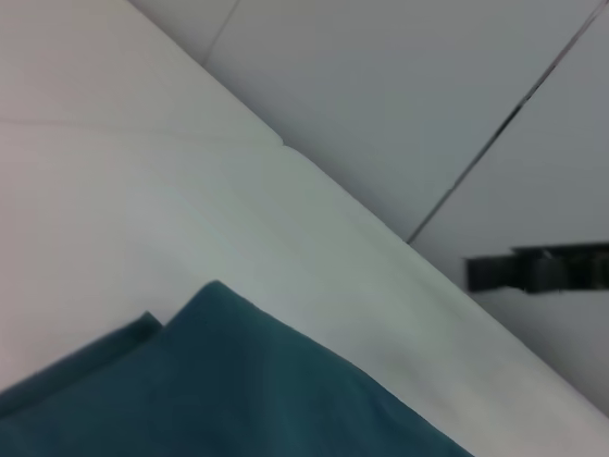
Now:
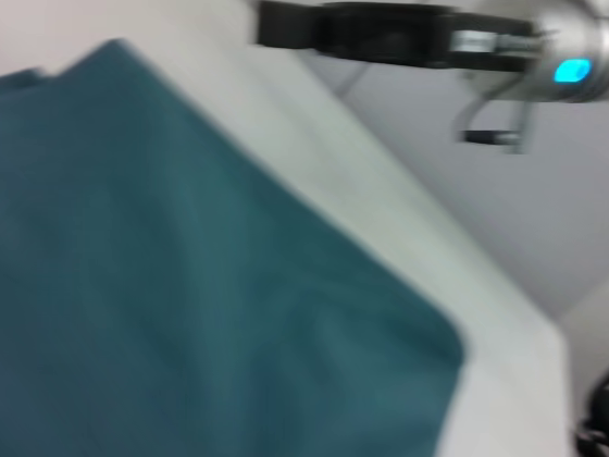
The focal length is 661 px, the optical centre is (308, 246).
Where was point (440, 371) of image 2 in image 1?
out of view
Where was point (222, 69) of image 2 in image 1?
[308, 245]
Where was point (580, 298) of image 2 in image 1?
out of view
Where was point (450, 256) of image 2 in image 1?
[551, 411]
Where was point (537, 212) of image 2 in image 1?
out of view
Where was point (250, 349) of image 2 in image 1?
out of view
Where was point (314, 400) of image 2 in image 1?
out of view
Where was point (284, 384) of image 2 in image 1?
out of view
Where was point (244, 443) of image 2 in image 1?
out of view
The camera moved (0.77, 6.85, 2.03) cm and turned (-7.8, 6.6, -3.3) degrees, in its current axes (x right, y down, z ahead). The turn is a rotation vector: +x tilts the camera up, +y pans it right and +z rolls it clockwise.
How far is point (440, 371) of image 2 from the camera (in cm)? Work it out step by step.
Match in image 1: out of view, so can't triangulate
Depth by eye ≈ 43.1 cm
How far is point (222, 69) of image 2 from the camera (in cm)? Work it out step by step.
Match in image 1: (308, 245)
Lens distortion: small
With the camera's turn undone = (308, 245) rotated by (7.8, -6.6, 3.3) degrees = (234, 152)
Disparity in y = 152 - 69 = 83 px
Pixels from centre = 152 - 246 = -94 px
Depth = (focal length * move down - pixels from centre * move ahead) / disparity = (661 * 6.85 - (-94) * 2.03) / 83 = (4527.85 - (-190.82)) / 83 = 4718.67 / 83 = 56.9 cm
